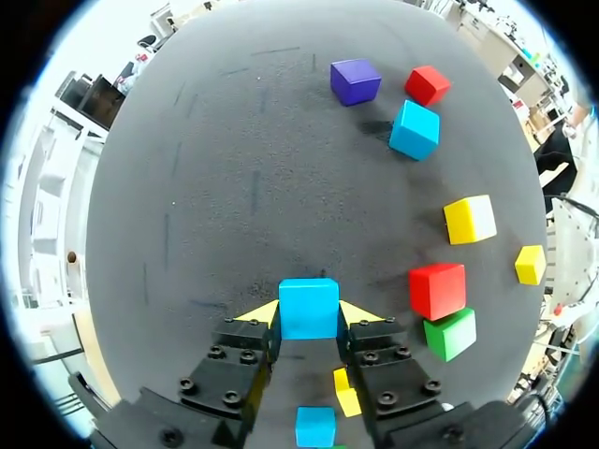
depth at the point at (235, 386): 1.8 inches
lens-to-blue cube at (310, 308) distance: 3.8 inches
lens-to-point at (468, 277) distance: 4.9 inches
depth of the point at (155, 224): 5.7 inches
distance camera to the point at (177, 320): 5.3 inches
